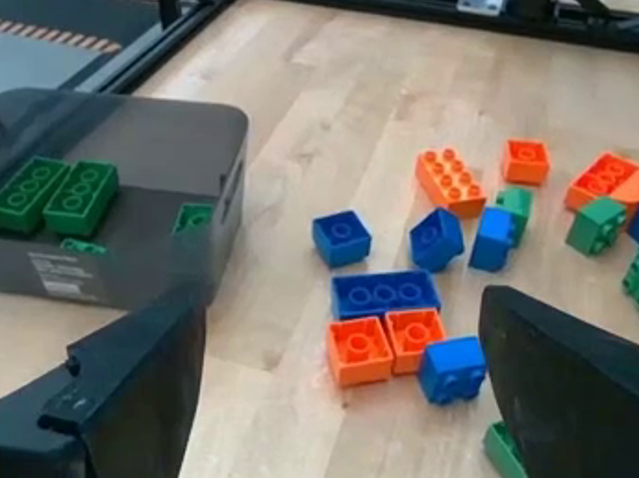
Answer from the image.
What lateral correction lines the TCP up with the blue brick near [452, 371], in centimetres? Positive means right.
+8
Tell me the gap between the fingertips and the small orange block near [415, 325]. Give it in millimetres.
261
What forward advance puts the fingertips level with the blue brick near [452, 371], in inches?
7
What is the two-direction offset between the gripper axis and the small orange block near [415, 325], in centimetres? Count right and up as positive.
+6, -13
